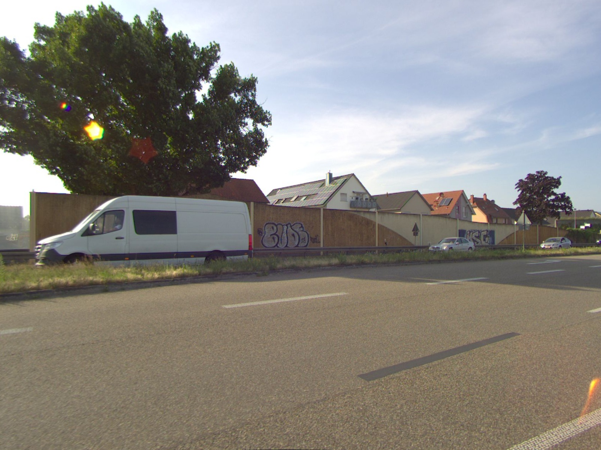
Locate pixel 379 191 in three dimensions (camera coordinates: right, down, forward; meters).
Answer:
(15.74, -6.37, 74.71)

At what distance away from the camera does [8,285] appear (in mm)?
7159

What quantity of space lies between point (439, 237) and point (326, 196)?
2224cm

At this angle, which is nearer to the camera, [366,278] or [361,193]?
[366,278]

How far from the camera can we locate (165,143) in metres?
24.5

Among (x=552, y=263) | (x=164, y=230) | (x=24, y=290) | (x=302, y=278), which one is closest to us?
(x=24, y=290)

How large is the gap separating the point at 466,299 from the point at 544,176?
62.9 m

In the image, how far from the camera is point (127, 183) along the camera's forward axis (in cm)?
2356

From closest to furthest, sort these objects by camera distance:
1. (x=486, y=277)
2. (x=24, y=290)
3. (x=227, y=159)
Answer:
(x=24, y=290)
(x=486, y=277)
(x=227, y=159)

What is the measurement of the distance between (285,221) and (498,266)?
15.0 meters

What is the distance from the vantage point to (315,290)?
8.25 m

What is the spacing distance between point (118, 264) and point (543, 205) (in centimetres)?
6559

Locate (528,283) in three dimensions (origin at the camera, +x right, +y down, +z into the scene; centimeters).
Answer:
(615, 153, 1014)

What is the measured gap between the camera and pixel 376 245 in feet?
96.5

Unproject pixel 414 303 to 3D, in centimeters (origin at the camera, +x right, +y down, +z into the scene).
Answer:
(221, 147, 726)

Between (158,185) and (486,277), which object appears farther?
(158,185)

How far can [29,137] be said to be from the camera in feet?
66.0

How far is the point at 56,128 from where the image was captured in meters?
21.2

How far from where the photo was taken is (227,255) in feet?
39.5

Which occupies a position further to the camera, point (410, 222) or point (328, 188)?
point (328, 188)

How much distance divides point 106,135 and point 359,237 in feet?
64.8

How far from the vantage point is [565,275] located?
490 inches

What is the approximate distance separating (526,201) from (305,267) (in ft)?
202
